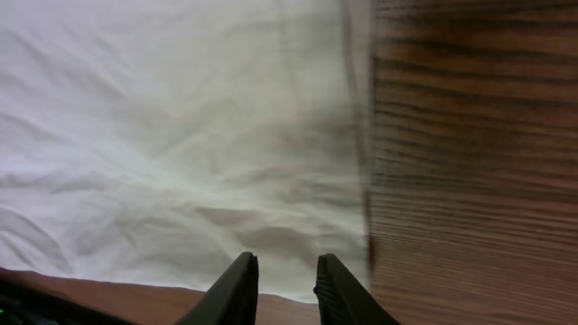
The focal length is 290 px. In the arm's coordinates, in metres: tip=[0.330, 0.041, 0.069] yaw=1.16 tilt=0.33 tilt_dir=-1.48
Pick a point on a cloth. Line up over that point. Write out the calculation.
Cloth: pixel (179, 157)
Going straight down, the gripper lands at: (329, 149)
Offset right in the image ~ -0.100 m
Offset up in the image ~ -0.025 m
Image right, in the arm's axes = (cos(yaw), sin(yaw)) = (cos(1.16), sin(1.16)) = (0.399, 0.917)
Image up, in the arm's axes = (-sin(yaw), cos(yaw)) = (-0.917, 0.399)
Move = offset right * image right + offset up * image up = -0.100 * (0.399, 0.917) + (-0.025) * (-0.917, 0.399) = (-0.017, -0.102) m
Target = tip + move = (0.330, 0.041) + (-0.017, -0.102) = (0.313, -0.061) m
Length of the move = sqrt((-0.017)**2 + (-0.102)**2) = 0.103 m
Lined up to begin with (within 0.02 m)? 0.103 >= 0.02, so no
